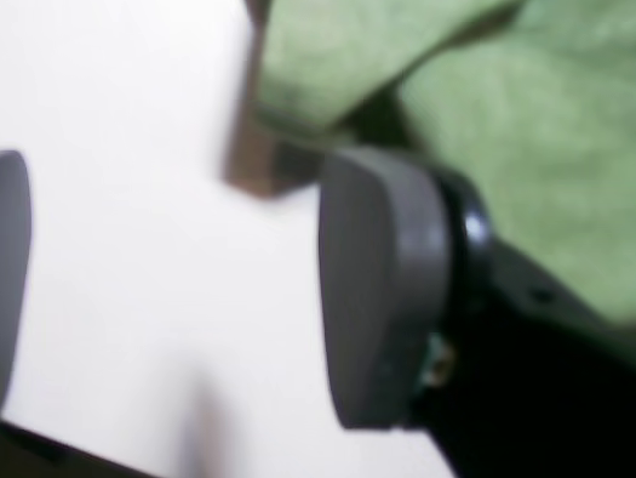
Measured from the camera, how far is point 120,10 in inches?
6.95

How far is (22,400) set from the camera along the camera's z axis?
0.564 feet

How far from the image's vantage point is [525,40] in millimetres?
190

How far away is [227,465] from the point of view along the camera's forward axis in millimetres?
179

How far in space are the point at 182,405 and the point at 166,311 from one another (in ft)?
0.086

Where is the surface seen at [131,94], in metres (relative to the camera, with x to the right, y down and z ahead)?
(-0.052, -0.040, 0.177)

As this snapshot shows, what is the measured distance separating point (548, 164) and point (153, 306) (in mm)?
112

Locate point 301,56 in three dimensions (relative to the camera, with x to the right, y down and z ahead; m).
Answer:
(-0.005, -0.048, 0.176)

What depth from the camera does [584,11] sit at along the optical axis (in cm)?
19.3

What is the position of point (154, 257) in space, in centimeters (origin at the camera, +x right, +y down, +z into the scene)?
(-4.5, 0.5, 17.7)

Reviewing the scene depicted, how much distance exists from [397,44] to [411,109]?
0.018 meters

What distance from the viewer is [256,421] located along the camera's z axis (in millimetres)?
181

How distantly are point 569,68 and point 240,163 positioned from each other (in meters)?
0.091

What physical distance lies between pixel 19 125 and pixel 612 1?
0.164 m

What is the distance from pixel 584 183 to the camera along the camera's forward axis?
191mm

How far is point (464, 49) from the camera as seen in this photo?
0.188m

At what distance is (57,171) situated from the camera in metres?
0.174

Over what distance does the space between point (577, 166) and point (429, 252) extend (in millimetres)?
120
